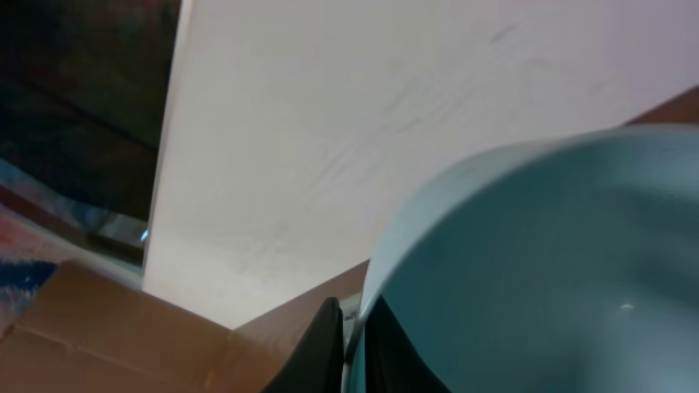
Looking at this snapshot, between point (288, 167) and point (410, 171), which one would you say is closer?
point (410, 171)

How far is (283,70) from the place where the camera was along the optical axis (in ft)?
1.137

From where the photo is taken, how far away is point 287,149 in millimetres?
433

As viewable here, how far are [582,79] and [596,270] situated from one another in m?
0.196

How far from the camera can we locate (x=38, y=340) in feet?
3.400

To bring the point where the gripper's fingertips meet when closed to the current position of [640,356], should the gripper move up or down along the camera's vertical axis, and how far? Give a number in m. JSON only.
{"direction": "down", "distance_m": 0.026}

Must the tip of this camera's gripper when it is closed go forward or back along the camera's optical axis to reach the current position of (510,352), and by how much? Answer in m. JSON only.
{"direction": "forward", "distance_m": 0.049}

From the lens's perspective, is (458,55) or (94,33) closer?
(458,55)

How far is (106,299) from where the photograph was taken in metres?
1.155

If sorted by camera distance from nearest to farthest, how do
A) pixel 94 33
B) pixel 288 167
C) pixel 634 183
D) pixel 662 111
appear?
pixel 634 183, pixel 662 111, pixel 288 167, pixel 94 33

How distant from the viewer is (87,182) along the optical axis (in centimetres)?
130.5

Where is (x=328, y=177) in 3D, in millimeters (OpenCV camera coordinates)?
(-23, -22, 453)

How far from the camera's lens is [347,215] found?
50.5 cm

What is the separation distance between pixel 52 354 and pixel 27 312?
0.482 ft

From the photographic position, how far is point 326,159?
1.404 feet

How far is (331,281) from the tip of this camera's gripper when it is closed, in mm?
605

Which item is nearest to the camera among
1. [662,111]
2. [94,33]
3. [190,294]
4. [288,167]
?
[662,111]

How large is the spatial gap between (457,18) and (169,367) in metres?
1.336

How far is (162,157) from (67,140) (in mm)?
1114

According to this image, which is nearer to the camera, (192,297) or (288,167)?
(288,167)

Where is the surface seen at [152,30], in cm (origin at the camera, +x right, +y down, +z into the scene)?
(-93.2, -79.2, 168.7)

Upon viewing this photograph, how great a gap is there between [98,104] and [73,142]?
0.198m

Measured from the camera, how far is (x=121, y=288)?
1.189 meters

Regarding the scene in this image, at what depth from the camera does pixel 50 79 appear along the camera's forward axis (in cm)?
137.6

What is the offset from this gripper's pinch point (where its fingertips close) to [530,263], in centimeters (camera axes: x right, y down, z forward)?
(7.3, -0.8, 4.4)

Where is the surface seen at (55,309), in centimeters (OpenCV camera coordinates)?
(-89.7, 35.4, 108.1)

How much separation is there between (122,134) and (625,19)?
1.623 metres
